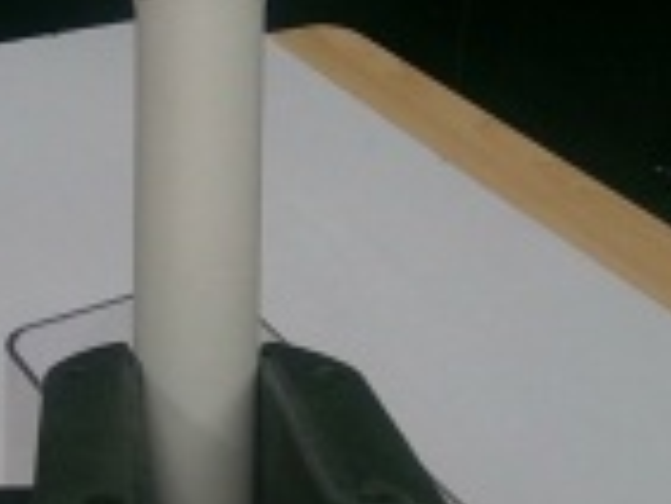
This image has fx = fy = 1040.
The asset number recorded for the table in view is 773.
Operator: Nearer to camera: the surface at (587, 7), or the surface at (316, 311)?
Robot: the surface at (316, 311)
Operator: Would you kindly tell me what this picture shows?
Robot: A smooth off-white cylindrical object stands between two dark gripper jaws, with a pale surface edged in a wood-like tan strip behind it.
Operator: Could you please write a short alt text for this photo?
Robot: Dark gripper jaws around a pale cylinder above a light tabletop.
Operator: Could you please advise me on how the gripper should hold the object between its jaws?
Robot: Gently but firmly, keeping it upright.
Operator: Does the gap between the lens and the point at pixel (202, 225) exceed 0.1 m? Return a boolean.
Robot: false
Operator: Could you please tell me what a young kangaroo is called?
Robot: A joey.
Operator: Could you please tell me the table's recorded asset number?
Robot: The table's recorded asset number is 773.
